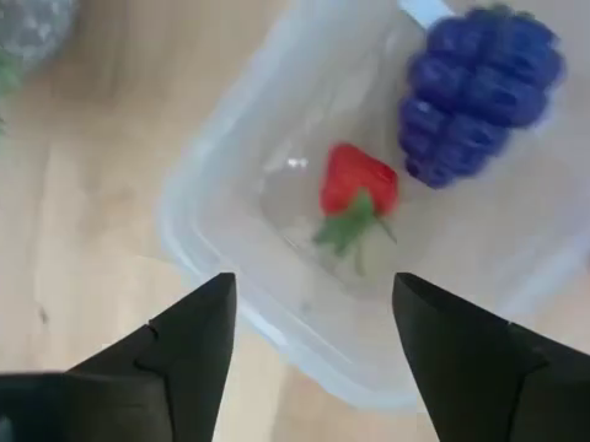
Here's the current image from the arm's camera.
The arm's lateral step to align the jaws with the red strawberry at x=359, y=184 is 0.020 m to the right.
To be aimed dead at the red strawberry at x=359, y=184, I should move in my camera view up.
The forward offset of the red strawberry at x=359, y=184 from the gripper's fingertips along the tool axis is 0.056 m.
